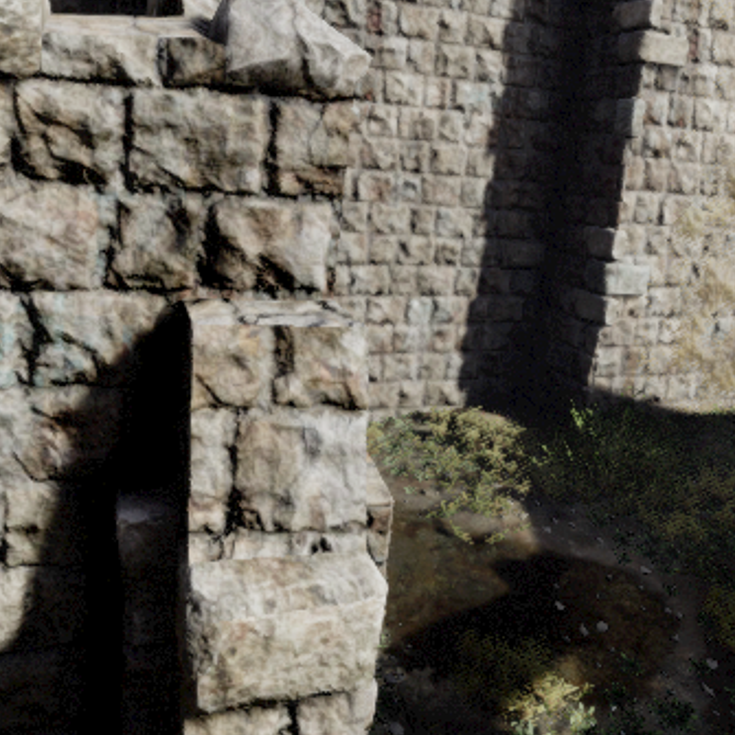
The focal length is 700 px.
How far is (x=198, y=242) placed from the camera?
326 centimetres

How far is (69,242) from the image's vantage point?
121 inches

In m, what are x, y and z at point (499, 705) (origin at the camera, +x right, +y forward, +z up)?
(1.01, 6.03, -2.63)

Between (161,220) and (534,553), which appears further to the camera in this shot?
(534,553)

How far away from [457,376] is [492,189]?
271cm

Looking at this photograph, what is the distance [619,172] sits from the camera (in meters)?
8.98

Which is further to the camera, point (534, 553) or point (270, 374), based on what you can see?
point (534, 553)

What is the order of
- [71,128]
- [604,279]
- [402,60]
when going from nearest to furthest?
[71,128] → [402,60] → [604,279]

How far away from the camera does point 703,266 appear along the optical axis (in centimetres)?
994

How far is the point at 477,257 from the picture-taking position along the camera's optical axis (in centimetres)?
993

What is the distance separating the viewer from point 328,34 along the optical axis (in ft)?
10.3

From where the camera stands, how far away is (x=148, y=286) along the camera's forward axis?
325 centimetres

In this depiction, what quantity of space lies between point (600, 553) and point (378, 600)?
219 inches

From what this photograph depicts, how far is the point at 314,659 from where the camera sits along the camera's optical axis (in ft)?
9.60

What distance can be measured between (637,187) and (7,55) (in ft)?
26.7

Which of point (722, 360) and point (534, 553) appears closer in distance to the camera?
point (534, 553)

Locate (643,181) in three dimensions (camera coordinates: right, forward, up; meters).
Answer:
(3.50, 9.09, 2.43)

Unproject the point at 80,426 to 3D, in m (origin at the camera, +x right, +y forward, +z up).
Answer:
(-1.41, 3.36, -0.27)

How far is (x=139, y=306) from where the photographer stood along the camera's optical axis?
3.26 meters

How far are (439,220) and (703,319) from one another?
13.1ft

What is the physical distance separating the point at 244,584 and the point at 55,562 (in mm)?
1273

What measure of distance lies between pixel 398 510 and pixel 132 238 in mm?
5793

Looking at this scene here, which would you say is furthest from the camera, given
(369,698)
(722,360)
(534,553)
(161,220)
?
(722,360)
